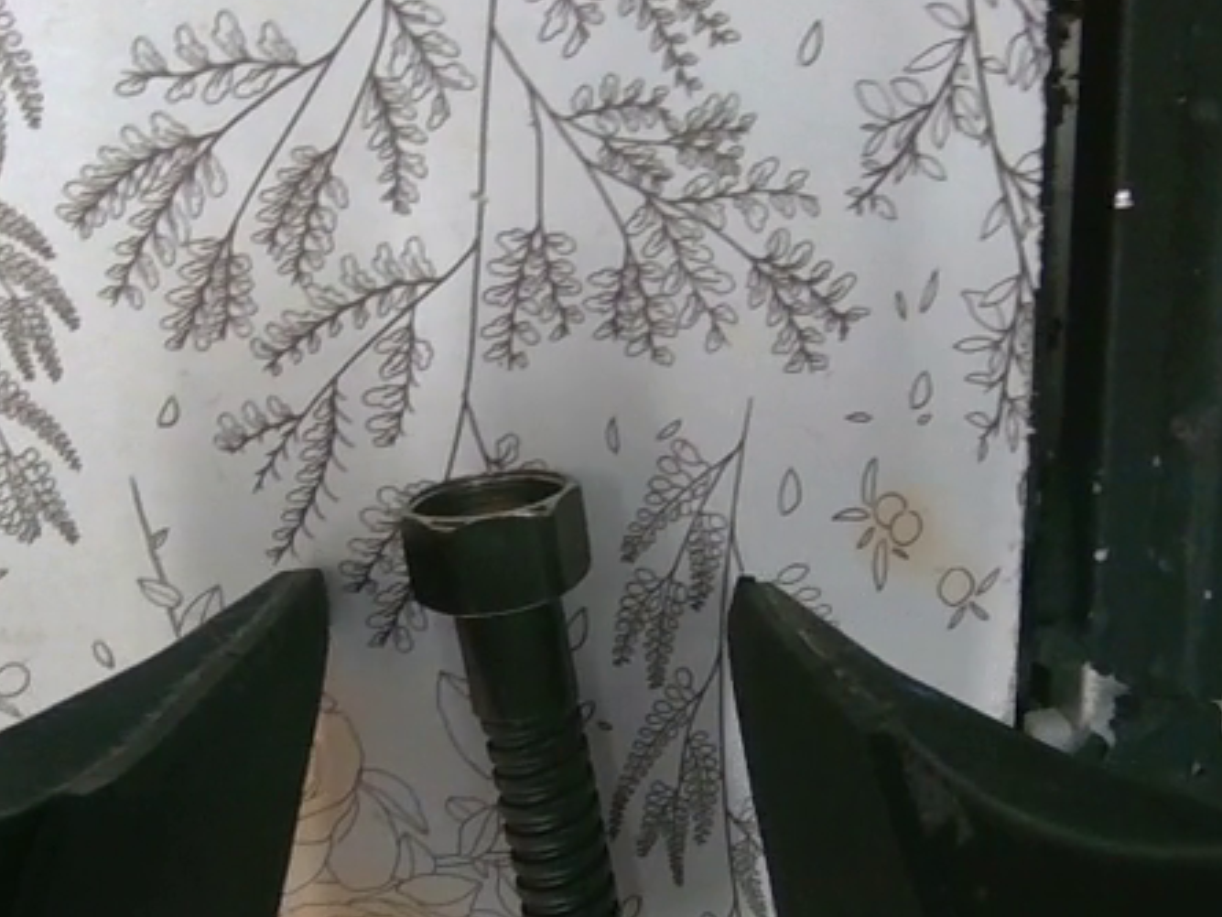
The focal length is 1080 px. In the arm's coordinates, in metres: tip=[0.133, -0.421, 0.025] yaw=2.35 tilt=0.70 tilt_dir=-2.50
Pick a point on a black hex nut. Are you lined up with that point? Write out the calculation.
Black hex nut: at (492, 542)
Where the gripper would land if lowered vertically: (526, 601)
Gap right in the image ≈ -0.006 m
Gap up in the image ≈ 0.013 m
Image right, in the arm's axes = (cos(yaw), sin(yaw)) = (cos(2.35), sin(2.35)) = (-0.703, 0.711)
Image up, in the arm's axes = (-sin(yaw), cos(yaw)) = (-0.711, -0.703)
Move = gap right × image right + gap up × image up = -0.006 × (-0.703, 0.711) + 0.013 × (-0.711, -0.703) = (-0.005, -0.013) m
Target = tip + move = (0.133, -0.421) + (-0.005, -0.013) = (0.128, -0.434) m
Length of the move = √((-0.005)² + (-0.013)²) = 0.014 m
Lined up (within 0.02 m)? 0.014 < 0.02, so yes
